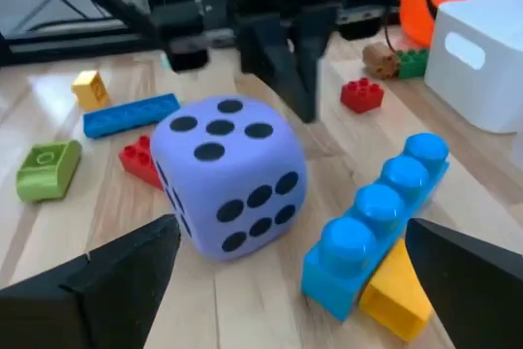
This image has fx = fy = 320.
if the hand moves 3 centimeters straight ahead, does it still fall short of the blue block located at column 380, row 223 yep
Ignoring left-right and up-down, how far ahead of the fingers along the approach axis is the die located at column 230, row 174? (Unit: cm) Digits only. 5.3
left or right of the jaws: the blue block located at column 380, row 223 right
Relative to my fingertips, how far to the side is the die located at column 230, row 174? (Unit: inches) 1.1 to the left
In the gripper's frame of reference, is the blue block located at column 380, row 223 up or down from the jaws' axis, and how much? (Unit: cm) 2.8 down
